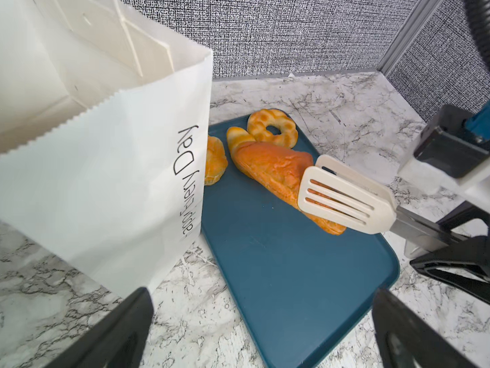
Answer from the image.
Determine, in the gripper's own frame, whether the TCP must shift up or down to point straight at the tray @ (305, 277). down
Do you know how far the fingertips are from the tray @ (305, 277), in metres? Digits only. 0.268
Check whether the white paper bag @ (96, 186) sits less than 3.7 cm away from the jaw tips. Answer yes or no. No
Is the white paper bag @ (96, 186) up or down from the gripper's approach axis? up
